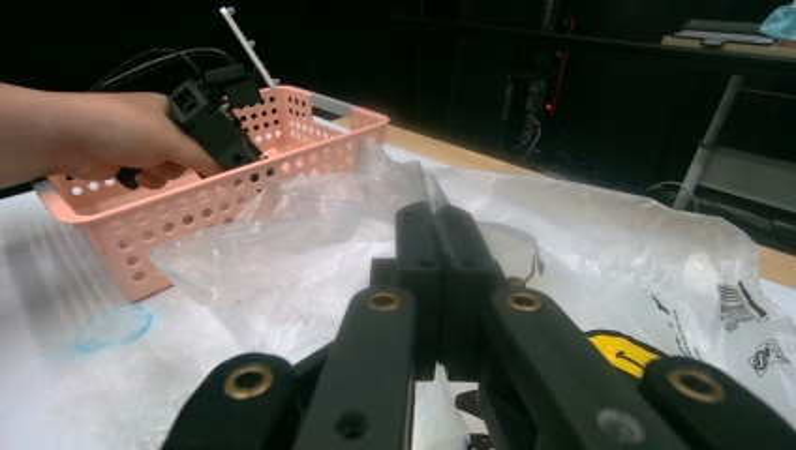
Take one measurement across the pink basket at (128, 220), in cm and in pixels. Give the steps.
Real size ≈ 27.5 cm
Edge pixels: (91, 240), (386, 118)
Size in the image = √((386 - 91)² + (240 - 118)²) = 319 px
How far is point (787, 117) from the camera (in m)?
1.22
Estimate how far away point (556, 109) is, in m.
1.92
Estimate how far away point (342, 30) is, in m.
1.37
